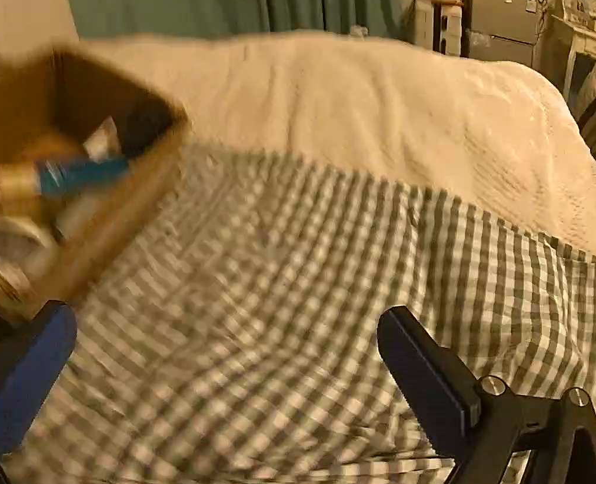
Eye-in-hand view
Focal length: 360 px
- Quick check: how far is the checked cloth located at [317, 276] from the blurred box located at [112, 229]?
[a] 8.4 cm
[b] 12.9 cm
[c] 19.9 cm
- [c]
- Say the depth of the surface at [172, 372].
[a] 6.2 cm
[b] 12.5 cm
[c] 51.9 cm
[d] 25.5 cm
- [d]
- Is it the blurred box located at [112, 229] or the checked cloth located at [317, 276] that's farther from the camera?
[a] the blurred box
[b] the checked cloth
- [b]
- So how far away from us is the surface at [196, 286] in this picture?
[a] 115.8 cm
[b] 63.0 cm
[c] 34.2 cm
- [c]
- Say how much deeper the surface at [363, 20] sits than the surface at [43, 449].
[a] 187.1 cm
[b] 49.2 cm
[c] 96.0 cm
- [a]
- depth of the surface at [285, 342]
[a] 55.6 cm
[b] 30.7 cm
- [b]
- farther from camera: the surface at [240, 200] or the surface at [273, 2]?
[a] the surface at [273, 2]
[b] the surface at [240, 200]
- [a]
